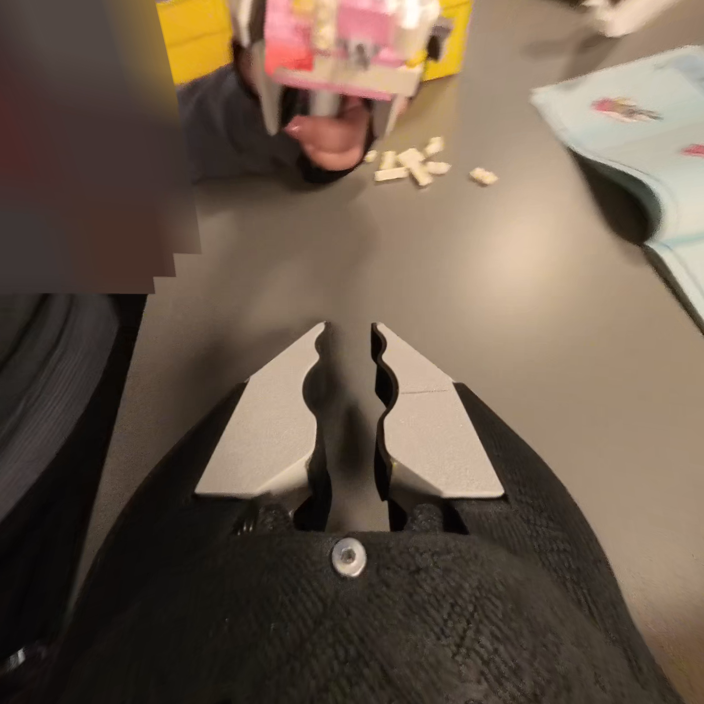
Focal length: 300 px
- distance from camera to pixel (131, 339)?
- 35.6cm.
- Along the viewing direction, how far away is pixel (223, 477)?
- 6.7cm.
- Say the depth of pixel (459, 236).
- 21.1cm.
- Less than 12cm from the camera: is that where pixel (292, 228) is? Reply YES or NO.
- NO.
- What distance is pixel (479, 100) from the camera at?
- 27.0cm.
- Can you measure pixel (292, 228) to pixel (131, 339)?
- 25.6cm.
